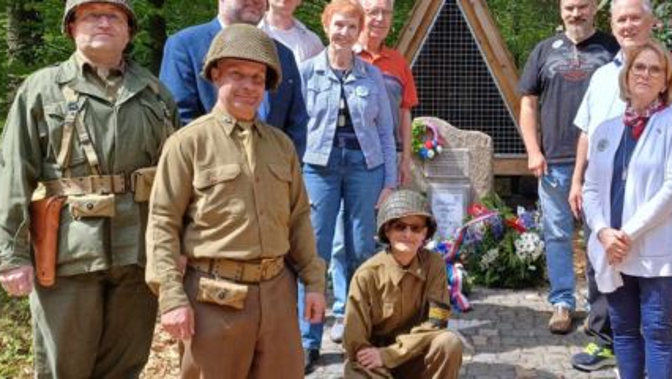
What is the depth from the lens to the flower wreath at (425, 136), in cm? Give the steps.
Edges: (424, 120), (424, 160)
Actual span across the line of sight ≈ 31.3 cm
Span in pixels = 160 − 120 = 40 px
Focal length ≈ 820 px
Depth = focal length × actual span ÷ span in pixels = 820 × 31.3 ÷ 40 = 641.6 cm
